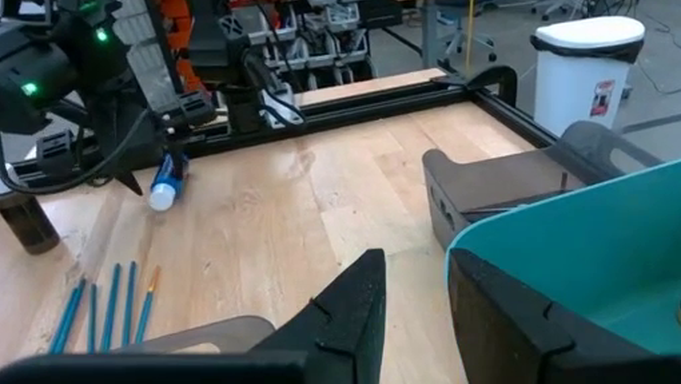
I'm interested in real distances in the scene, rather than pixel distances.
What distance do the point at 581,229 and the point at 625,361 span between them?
0.907 feet

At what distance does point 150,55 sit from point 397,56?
1902 mm

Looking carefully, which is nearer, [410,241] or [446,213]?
[446,213]

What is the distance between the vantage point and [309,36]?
225.7cm

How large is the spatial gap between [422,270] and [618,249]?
6.43 inches

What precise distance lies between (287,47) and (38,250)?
189.0 centimetres

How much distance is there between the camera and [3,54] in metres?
0.362

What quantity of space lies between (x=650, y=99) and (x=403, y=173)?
8.964ft

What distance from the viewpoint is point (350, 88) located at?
0.787m

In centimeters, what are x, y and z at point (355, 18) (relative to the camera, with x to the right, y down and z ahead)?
(8.2, -87.4, 216.2)

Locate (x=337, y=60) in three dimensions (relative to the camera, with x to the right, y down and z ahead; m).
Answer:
(-0.012, -0.691, 2.280)

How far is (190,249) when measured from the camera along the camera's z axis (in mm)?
471

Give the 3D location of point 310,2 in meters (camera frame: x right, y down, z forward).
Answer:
(-0.140, -0.915, 2.087)

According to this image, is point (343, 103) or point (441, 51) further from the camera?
point (441, 51)

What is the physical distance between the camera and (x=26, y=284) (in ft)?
1.497

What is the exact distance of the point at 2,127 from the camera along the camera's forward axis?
387 millimetres

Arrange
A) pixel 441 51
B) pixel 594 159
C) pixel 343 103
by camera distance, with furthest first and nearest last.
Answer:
pixel 441 51 → pixel 343 103 → pixel 594 159

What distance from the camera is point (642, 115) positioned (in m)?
2.330

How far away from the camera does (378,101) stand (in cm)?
71.1

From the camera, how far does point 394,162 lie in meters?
0.567

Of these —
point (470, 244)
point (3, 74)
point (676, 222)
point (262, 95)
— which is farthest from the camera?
point (262, 95)

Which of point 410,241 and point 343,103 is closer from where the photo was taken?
point 410,241

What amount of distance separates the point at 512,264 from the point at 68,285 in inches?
16.60
